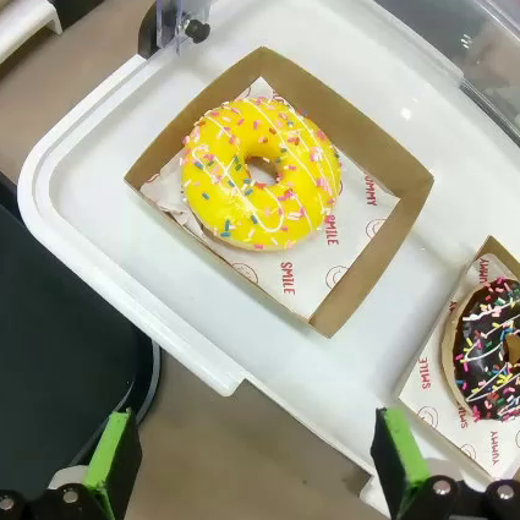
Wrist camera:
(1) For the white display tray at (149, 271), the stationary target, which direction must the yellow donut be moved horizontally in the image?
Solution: Left
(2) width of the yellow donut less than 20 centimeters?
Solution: Yes
